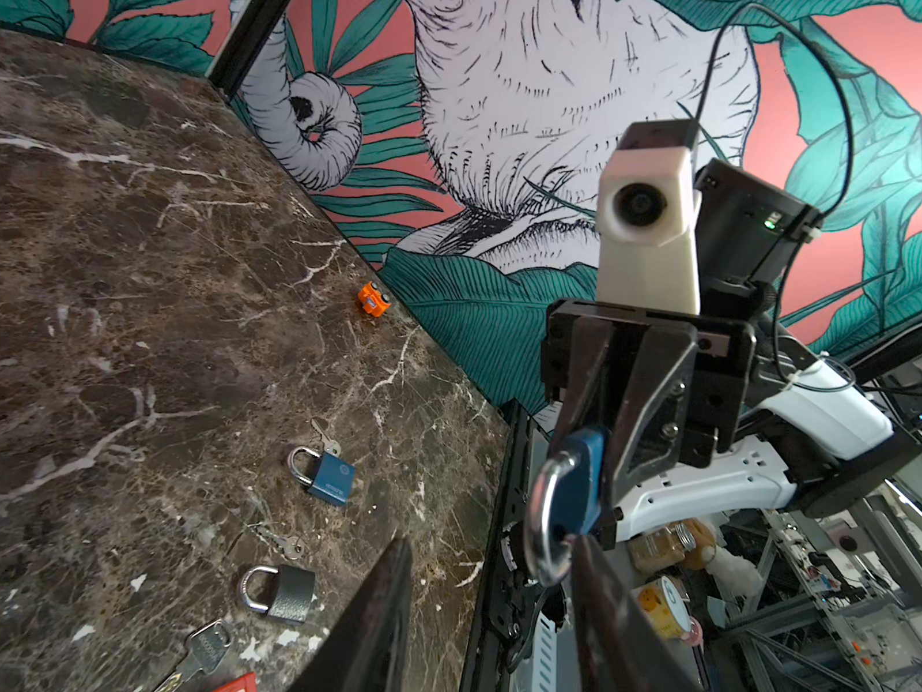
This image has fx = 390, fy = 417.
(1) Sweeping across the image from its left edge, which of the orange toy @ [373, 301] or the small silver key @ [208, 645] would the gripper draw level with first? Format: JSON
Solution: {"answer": "the small silver key"}
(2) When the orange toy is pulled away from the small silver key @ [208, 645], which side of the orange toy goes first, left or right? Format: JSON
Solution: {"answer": "right"}
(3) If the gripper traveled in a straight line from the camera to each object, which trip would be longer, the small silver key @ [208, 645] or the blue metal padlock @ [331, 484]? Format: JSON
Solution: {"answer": "the blue metal padlock"}
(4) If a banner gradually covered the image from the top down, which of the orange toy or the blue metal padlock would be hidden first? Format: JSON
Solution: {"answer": "the orange toy"}
